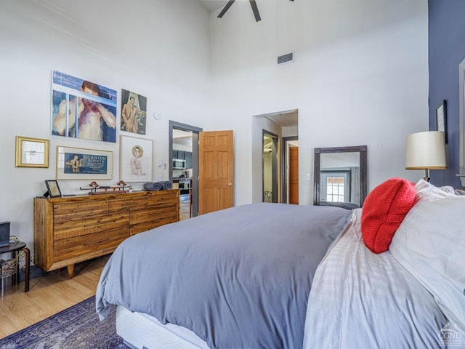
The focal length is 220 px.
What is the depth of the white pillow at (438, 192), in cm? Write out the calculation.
Edges: (415, 188), (454, 190)
Actual size ≈ 20.1 cm
Apparent size = √((454 − 415)² + (190 − 188)²) = 39 px
Distance = focal length × actual size ÷ apparent size = 220 × 20.1 ÷ 39 = 113.4 cm
